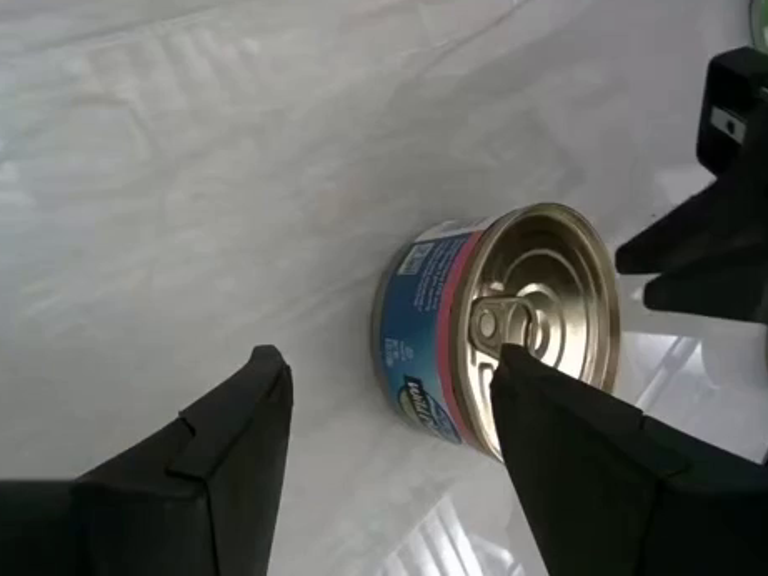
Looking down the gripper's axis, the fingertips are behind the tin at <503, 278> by 2.2 inches.
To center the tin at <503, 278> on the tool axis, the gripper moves 1.5 inches right and 0.0 inches up.
